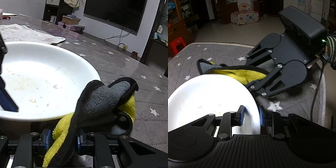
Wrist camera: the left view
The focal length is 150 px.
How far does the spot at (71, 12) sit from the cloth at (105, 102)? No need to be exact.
9 feet
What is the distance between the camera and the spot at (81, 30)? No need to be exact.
9 feet
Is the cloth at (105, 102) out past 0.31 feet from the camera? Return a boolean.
true
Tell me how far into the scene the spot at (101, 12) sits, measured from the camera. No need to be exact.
8 feet
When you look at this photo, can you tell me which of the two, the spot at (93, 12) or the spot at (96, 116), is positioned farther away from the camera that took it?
the spot at (93, 12)
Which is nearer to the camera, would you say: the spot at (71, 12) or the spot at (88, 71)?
the spot at (88, 71)
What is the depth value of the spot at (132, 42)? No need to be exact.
7 feet
